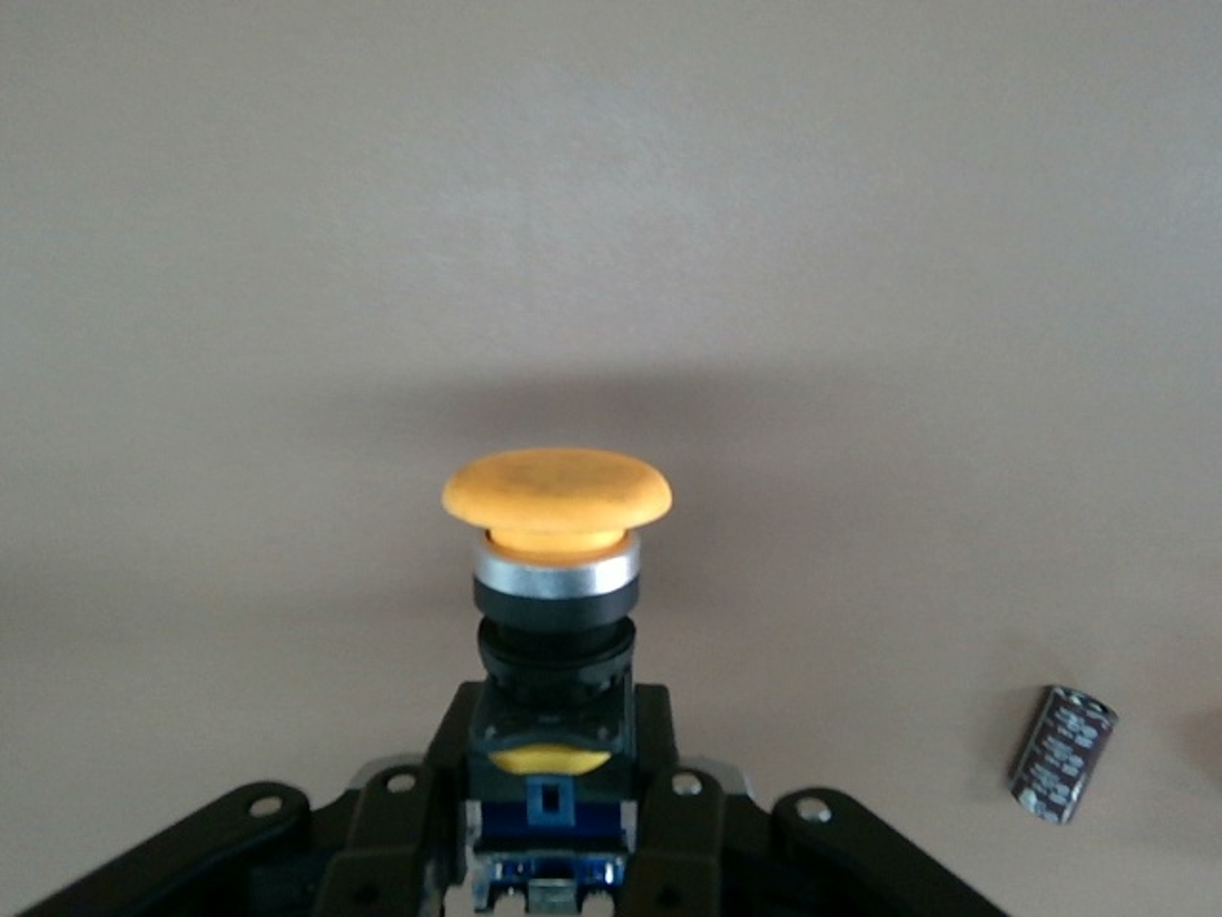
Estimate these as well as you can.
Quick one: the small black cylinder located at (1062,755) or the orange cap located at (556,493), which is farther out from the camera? the small black cylinder
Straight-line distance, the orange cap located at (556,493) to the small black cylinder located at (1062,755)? about 352 millimeters
